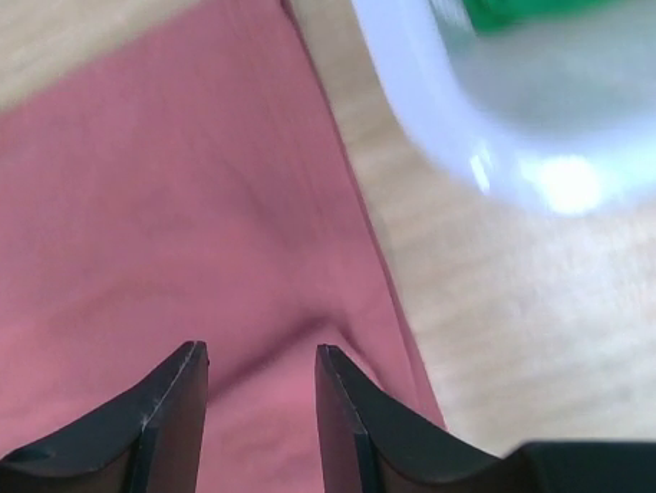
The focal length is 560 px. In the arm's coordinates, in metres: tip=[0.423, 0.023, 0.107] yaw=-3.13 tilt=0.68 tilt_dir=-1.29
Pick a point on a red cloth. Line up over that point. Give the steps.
Red cloth: pixel (168, 200)
Spot straight below the gripper: (307, 284)
Gap right in the image ≈ -0.060 m
Gap up in the image ≈ 0.034 m
Image right, in the arm's axes = (cos(yaw), sin(yaw)) = (cos(-3.13), sin(-3.13)) = (-1.000, -0.012)
Image up, in the arm's axes = (-sin(yaw), cos(yaw)) = (0.012, -1.000)
Move = gap right × image right + gap up × image up = -0.060 × (-1.000, -0.012) + 0.034 × (0.012, -1.000) = (0.060, -0.033) m
New position = tip + move = (0.423, 0.023) + (0.060, -0.033) = (0.483, -0.010) m
Length of the move = √(0.060² + (-0.033)²) = 0.068 m
Lined up to begin with (within 0.02 m)? 0.068 ≥ 0.02, so no
